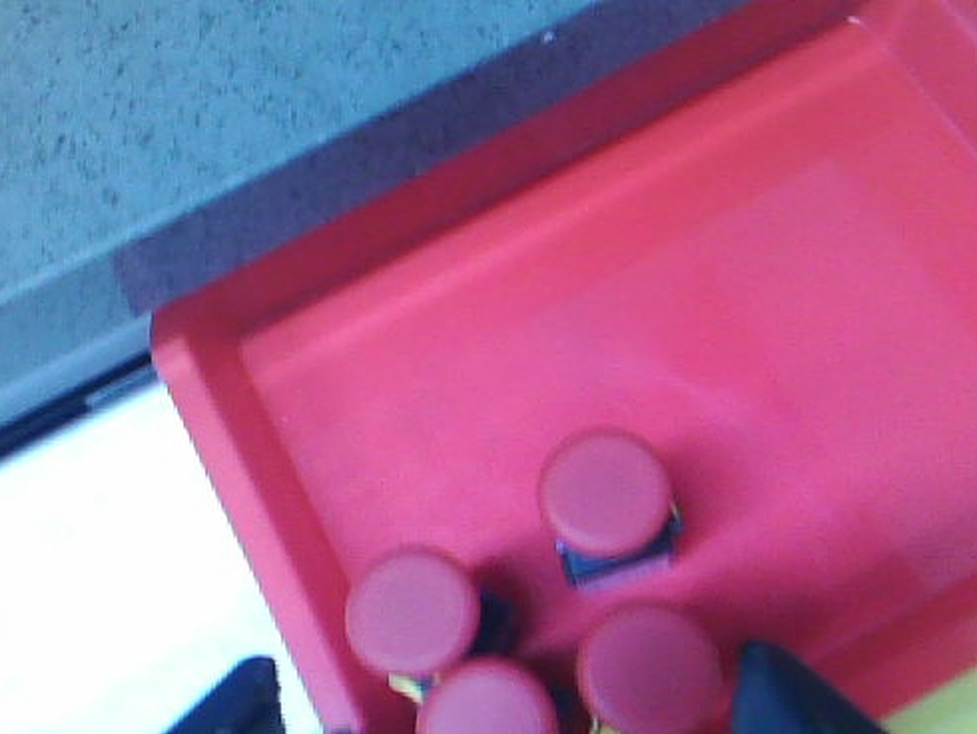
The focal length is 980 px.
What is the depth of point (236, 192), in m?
0.303
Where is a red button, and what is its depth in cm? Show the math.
Pixel: (649, 667)
Edge pixels: (602, 625), (700, 723)
Apparent size = sqrt((700 - 602)^2 + (723 - 625)^2) = 139 px
Real size: about 3.5 cm
Distance = focal length * real size / apparent size = 980 * 3.5 / 139 = 24.7 cm
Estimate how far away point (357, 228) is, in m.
0.363
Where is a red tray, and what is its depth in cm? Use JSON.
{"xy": [852, 280], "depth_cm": 36.6}
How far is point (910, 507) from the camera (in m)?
0.339
